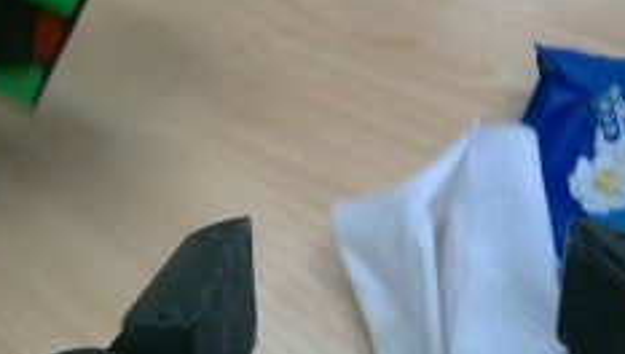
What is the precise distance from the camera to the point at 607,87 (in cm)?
20.3

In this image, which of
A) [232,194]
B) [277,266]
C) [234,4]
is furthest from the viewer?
[234,4]

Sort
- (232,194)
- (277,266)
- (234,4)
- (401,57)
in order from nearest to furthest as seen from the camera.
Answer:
(277,266) → (232,194) → (401,57) → (234,4)

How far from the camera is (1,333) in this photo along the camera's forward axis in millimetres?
192

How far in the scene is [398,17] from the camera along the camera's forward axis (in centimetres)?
30.6

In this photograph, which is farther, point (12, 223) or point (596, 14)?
point (596, 14)

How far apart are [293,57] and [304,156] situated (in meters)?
0.071

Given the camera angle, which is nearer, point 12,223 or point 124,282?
point 124,282

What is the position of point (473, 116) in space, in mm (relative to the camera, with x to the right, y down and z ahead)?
(69, -25, 246)

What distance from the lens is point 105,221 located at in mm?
223

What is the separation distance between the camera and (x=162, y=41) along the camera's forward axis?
1.014 ft

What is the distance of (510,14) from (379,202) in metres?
0.176

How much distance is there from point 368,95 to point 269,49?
0.205ft

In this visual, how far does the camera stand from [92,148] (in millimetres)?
254

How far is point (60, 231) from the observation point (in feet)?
0.726

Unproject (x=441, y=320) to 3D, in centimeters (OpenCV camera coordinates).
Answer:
(3.6, 4.0, 15.9)

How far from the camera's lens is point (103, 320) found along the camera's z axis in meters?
0.191

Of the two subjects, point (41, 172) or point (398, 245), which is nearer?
point (398, 245)

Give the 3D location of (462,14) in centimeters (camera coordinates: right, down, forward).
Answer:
(7.8, -8.4, 30.3)

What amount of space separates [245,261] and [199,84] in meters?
0.195

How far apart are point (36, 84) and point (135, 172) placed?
5.3 cm

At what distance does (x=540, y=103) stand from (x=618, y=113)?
27 millimetres

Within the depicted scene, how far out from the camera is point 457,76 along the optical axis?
10.46 inches
